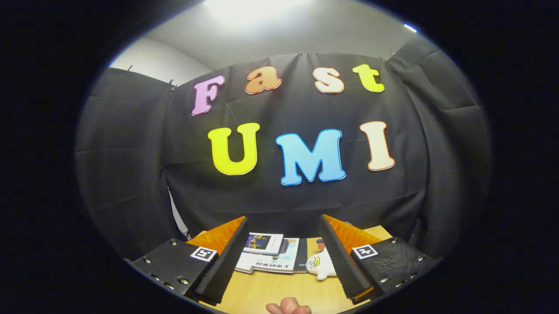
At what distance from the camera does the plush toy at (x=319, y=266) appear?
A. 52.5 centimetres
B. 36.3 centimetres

B

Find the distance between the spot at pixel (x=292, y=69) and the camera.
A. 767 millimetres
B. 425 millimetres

A

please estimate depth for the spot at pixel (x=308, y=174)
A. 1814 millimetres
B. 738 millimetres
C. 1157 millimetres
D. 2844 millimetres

B

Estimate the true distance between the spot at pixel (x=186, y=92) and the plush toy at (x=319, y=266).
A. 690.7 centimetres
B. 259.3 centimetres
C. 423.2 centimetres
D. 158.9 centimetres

D

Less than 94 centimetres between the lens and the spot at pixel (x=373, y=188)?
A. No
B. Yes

B

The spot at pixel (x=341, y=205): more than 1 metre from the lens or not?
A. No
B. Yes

A

